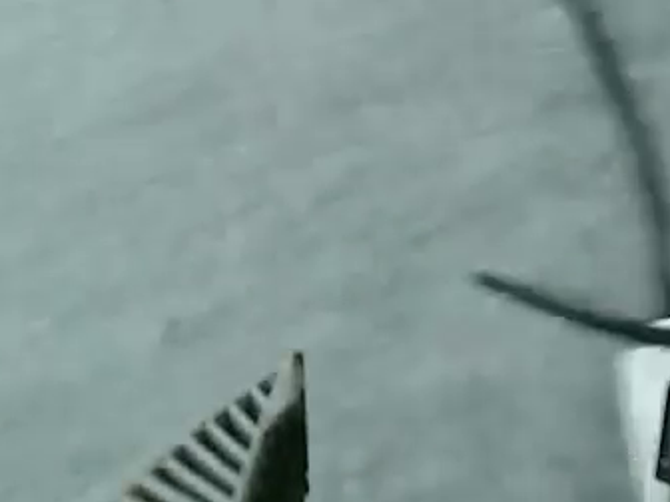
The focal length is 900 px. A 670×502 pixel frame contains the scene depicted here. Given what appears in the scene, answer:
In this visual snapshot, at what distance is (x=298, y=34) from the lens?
1.100ft

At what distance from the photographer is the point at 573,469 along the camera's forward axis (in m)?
0.21

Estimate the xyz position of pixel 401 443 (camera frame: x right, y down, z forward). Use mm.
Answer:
(17, 50, 235)

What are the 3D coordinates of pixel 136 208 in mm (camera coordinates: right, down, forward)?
(-70, -15, 323)

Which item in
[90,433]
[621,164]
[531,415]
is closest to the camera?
[531,415]

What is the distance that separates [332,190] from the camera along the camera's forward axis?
28.9 cm

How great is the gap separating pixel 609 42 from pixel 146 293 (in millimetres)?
169

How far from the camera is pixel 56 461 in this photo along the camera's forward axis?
28.0cm

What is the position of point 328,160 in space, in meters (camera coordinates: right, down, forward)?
(-0.002, -0.030, 0.297)

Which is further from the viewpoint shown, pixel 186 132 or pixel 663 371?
pixel 186 132

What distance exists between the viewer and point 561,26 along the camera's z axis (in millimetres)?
285

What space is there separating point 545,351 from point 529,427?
21 mm

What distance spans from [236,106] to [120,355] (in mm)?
99

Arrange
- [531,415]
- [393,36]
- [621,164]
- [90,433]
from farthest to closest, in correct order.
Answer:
[393,36]
[90,433]
[621,164]
[531,415]

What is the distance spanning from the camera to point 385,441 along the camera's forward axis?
0.24m

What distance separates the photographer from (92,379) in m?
0.29

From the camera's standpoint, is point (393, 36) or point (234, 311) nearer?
point (234, 311)

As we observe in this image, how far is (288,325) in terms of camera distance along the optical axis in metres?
0.27

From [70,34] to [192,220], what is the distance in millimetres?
137

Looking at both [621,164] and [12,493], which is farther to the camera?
[12,493]

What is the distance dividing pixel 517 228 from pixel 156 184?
137 millimetres

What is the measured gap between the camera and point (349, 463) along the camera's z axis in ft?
0.78

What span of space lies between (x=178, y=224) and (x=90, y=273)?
35 millimetres
